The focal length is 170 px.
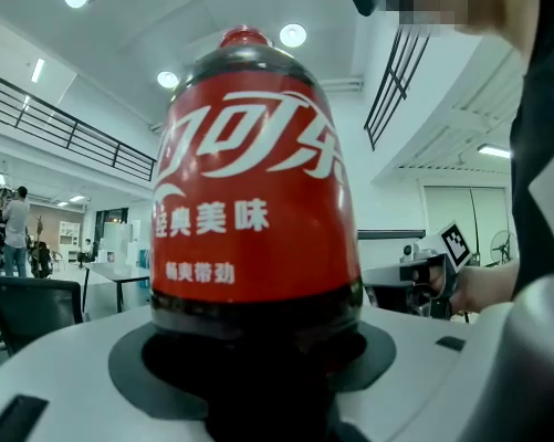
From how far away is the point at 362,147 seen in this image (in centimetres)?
334.9

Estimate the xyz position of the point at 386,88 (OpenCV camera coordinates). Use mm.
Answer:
(1952, -2201, 2169)

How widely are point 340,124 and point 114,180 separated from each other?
217.93 inches

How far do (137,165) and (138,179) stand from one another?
43.0 centimetres

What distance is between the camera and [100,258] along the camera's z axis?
3629 mm

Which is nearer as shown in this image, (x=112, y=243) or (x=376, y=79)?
(x=376, y=79)

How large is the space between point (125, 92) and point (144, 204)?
10.685ft

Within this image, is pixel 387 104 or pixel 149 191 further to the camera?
pixel 149 191

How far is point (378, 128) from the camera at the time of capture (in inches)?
111.32

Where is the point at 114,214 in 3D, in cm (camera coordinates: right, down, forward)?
(-530.5, -14.3, 399.0)

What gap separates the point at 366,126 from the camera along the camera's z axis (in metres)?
3.299

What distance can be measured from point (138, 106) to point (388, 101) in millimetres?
5979

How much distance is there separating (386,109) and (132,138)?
5986 millimetres

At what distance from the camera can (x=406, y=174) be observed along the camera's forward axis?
3146mm

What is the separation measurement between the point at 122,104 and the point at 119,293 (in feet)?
16.556

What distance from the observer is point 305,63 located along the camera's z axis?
2.902 m

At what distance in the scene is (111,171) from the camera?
104.84 inches

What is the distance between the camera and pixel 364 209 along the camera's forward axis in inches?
126.19

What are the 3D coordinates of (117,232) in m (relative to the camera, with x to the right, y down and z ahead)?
(-4.718, 0.412, 3.685)

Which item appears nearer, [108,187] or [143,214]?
[108,187]

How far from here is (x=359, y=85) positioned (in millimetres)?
3270
